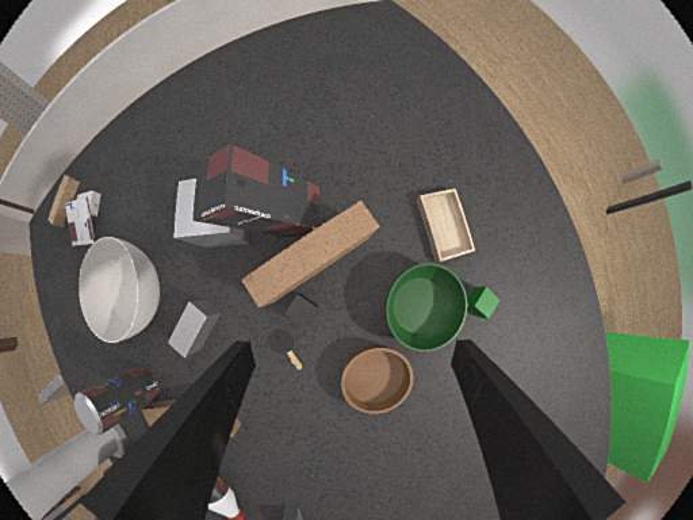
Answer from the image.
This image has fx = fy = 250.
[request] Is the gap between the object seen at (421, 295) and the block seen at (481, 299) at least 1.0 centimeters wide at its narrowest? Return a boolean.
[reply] true
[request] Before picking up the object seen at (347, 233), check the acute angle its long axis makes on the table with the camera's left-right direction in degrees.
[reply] 34 degrees
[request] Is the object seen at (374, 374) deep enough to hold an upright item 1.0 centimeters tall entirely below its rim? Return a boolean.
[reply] true
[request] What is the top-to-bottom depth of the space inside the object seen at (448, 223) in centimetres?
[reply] 1.2 centimeters
